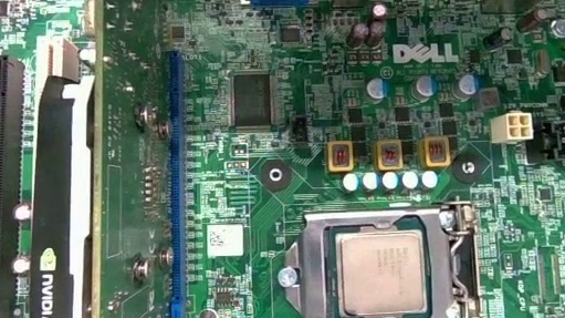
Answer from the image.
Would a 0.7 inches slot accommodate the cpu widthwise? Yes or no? No.
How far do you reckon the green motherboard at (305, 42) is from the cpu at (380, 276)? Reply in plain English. The green motherboard and the cpu are 4 inches apart.
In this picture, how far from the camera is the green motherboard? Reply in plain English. The depth of the green motherboard is 7 inches.
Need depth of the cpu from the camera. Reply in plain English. The image puts the cpu at a depth of 6 inches.
